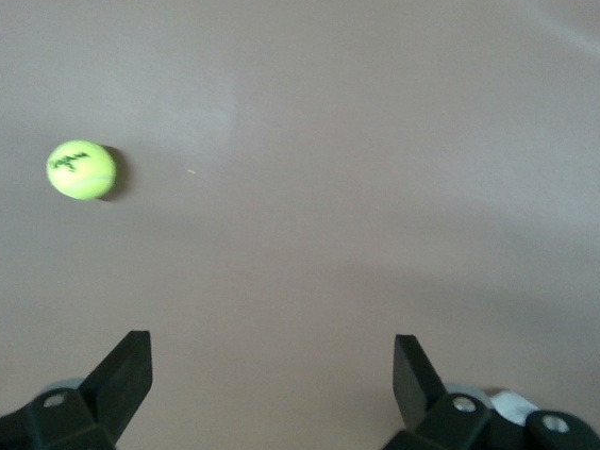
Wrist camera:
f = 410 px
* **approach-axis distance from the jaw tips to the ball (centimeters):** 30
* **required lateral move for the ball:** left
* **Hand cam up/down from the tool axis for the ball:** up
